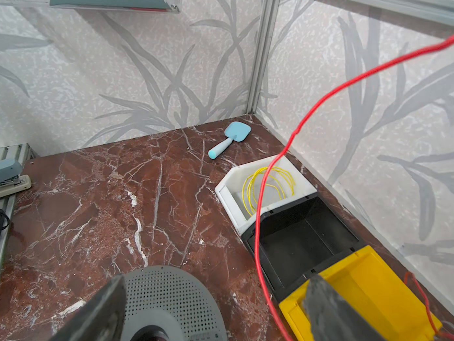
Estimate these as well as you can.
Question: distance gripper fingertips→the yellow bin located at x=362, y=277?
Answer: 428 millimeters from the fingertips.

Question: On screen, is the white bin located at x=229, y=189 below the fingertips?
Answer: No.

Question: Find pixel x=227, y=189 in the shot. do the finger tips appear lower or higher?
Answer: In the shot, the finger tips appear lower than pixel x=227, y=189.

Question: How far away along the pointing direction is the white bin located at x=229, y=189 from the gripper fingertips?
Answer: 373 millimeters ahead.

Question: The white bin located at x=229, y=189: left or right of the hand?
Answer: Looks like right.

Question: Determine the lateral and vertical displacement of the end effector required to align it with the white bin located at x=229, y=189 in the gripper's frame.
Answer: It's 42 millimeters right and 211 millimeters down in the gripper's frame.

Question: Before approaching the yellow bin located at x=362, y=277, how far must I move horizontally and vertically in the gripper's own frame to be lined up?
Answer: It's 269 millimeters right and 269 millimeters down.

